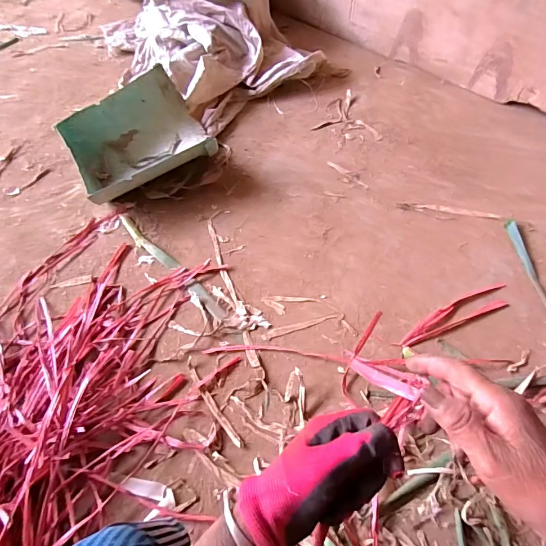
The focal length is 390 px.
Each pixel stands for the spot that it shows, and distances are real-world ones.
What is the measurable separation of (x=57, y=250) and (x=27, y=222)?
0.148 m

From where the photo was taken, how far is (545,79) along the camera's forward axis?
1.012 meters

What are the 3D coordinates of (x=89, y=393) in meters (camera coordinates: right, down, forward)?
(-0.368, 0.241, 0.792)

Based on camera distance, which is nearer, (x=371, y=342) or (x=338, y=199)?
(x=371, y=342)

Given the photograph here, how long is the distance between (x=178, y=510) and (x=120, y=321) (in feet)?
1.342

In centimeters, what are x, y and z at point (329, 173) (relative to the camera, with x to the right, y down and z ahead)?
(15.5, -27.3, 105.3)

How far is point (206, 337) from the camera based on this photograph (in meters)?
0.853

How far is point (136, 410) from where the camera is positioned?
777 millimetres

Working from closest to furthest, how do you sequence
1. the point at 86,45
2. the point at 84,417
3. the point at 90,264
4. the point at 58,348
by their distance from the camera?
the point at 84,417 < the point at 58,348 < the point at 90,264 < the point at 86,45

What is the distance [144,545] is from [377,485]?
216 millimetres

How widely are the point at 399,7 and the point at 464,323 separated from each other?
38.71 inches

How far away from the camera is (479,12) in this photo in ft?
3.412

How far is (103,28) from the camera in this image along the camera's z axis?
148.6cm

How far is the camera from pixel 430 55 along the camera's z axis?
1.189 m

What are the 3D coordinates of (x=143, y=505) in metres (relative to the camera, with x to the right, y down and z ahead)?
(-0.229, 0.413, 0.697)

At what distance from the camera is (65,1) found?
1.656 meters

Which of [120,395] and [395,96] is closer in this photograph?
[120,395]

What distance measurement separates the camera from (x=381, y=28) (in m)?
1.247

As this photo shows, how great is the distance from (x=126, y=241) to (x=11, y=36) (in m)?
1.168

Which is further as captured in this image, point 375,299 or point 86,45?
point 86,45

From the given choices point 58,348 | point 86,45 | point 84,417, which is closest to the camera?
point 84,417

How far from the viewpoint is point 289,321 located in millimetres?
852

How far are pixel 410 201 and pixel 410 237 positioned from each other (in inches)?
4.40
